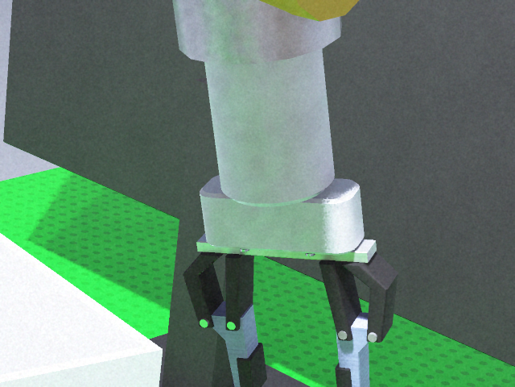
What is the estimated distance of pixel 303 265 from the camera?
1.190m

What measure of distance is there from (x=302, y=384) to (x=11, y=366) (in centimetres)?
38.9

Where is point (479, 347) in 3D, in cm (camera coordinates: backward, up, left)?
(-108.9, -11.0, -15.8)

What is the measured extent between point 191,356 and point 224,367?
0.029m

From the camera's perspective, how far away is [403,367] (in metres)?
1.411

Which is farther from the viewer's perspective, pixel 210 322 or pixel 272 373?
pixel 272 373

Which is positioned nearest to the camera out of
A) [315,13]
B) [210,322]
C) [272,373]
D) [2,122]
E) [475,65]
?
[315,13]

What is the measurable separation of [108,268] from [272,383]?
296mm

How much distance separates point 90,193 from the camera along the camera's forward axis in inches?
69.49

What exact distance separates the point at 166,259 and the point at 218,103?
906mm

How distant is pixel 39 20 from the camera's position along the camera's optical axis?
1355 millimetres

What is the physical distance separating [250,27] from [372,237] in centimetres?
49.4

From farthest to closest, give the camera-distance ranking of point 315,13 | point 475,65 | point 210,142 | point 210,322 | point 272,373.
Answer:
point 272,373, point 210,142, point 475,65, point 210,322, point 315,13

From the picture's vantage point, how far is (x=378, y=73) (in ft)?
3.641

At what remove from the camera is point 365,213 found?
1.140m

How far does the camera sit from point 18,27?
4.519 feet

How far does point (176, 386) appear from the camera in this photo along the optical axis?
1.273m

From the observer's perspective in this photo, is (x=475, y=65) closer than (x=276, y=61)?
No

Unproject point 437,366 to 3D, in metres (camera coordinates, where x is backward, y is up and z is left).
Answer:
(-1.421, -0.160, -0.167)

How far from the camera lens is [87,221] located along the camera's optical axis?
5.500 ft

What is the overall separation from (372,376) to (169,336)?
0.216 meters

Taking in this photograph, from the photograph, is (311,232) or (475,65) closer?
(311,232)

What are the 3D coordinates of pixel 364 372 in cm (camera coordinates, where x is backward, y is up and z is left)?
(-75.8, -8.8, -5.3)
